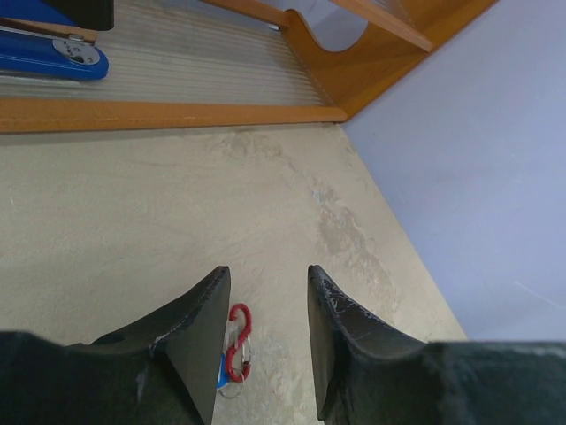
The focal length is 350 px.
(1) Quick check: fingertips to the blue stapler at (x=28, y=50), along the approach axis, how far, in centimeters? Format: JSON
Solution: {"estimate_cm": 13.9}
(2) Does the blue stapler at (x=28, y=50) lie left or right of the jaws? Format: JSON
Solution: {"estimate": "left"}
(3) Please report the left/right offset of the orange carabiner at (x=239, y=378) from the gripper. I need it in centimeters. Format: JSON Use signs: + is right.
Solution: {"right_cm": -2.4}
